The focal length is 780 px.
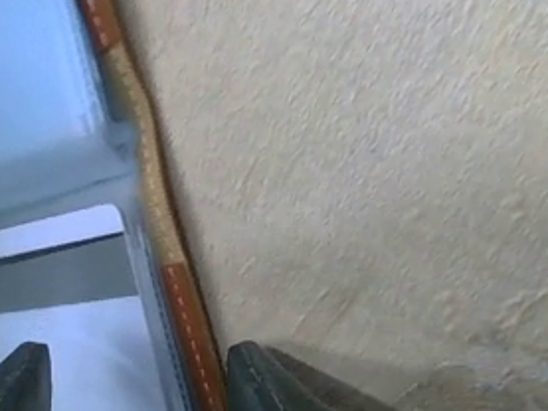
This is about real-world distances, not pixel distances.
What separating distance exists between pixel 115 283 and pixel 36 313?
26 mm

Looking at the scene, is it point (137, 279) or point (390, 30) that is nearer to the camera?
point (390, 30)

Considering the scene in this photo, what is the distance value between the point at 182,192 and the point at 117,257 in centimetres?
1.8

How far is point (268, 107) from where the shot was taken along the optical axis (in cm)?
13.9

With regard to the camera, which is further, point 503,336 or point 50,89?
point 50,89

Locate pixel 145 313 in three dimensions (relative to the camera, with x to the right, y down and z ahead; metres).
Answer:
(-0.025, 0.021, 0.151)

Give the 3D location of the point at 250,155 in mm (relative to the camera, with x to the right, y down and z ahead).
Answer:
(-5, -9, 143)

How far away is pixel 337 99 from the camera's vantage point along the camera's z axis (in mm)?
133

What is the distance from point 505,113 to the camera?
120 millimetres

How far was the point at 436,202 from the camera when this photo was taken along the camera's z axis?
5.02 inches

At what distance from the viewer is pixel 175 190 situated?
0.500 ft

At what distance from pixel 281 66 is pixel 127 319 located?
0.058 m

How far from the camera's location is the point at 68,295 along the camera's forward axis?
160 millimetres

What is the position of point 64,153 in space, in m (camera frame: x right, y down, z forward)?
(-0.042, -0.010, 0.151)

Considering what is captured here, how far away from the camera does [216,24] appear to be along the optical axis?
14.2 centimetres

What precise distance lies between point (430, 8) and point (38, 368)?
0.273 ft

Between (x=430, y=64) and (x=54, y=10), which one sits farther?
(x=54, y=10)

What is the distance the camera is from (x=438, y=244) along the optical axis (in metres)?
0.128

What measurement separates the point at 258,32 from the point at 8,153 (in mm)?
59

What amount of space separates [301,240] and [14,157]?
2.48 inches

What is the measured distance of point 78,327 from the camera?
16.0cm
